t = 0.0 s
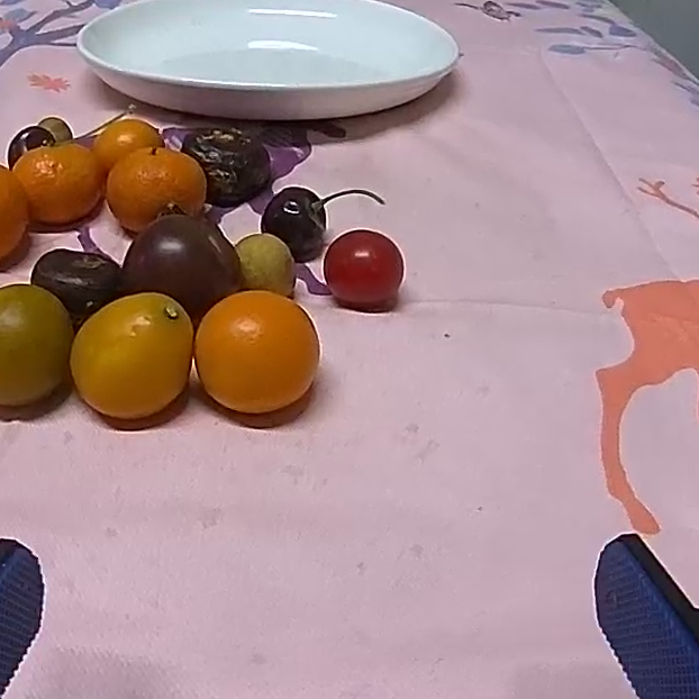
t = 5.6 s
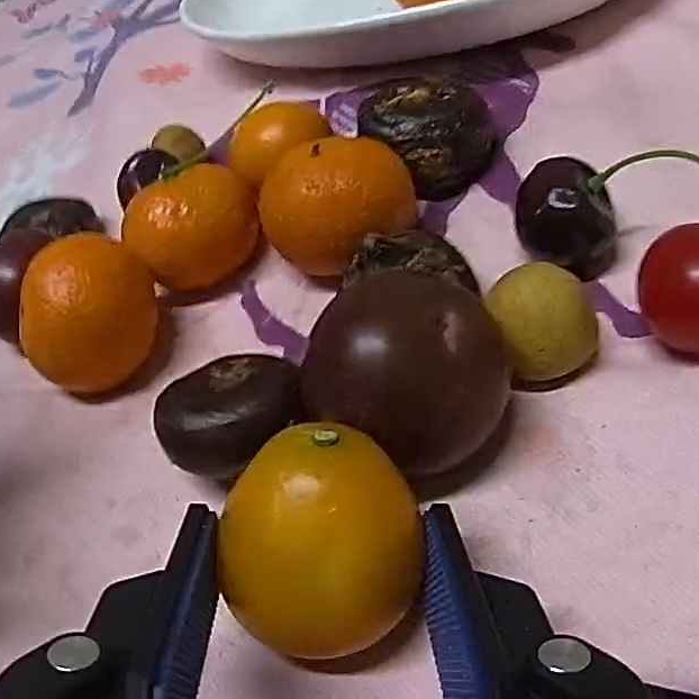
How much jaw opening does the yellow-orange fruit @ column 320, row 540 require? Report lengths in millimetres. That'd be about 34 mm.
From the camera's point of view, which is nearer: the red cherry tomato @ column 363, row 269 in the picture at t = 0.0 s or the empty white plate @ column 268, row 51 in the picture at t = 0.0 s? the red cherry tomato
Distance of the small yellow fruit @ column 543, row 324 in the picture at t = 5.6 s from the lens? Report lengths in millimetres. 137 mm from the camera.
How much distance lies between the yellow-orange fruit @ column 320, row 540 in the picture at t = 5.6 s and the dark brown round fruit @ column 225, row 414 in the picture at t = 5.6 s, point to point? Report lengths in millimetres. I'd say 47 mm.
